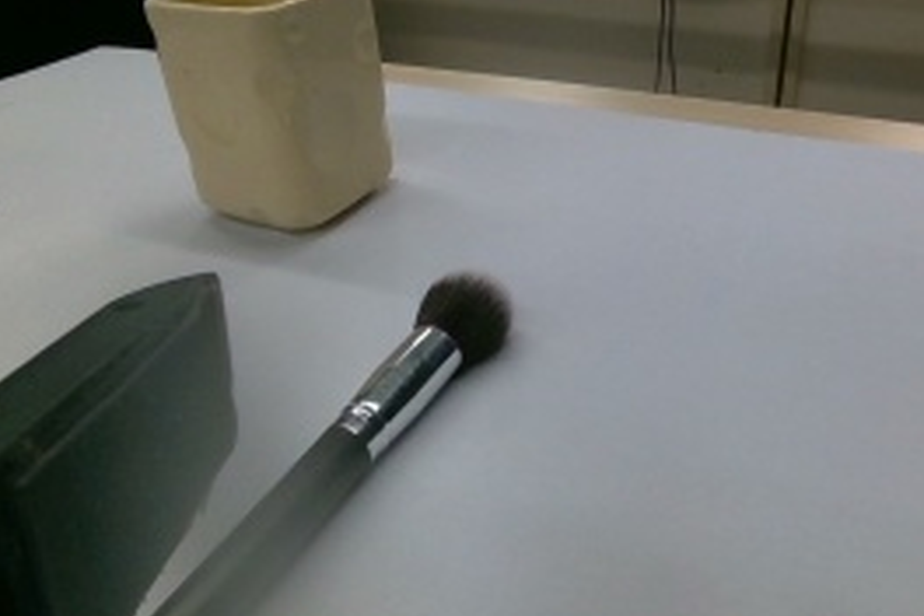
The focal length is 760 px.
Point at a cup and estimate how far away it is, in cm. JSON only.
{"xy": [267, 29], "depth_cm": 31.3}
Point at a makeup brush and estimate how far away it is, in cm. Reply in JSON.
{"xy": [463, 323], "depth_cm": 26.9}
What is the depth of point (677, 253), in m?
0.337
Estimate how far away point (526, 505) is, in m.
0.220
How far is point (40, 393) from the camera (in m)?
0.062
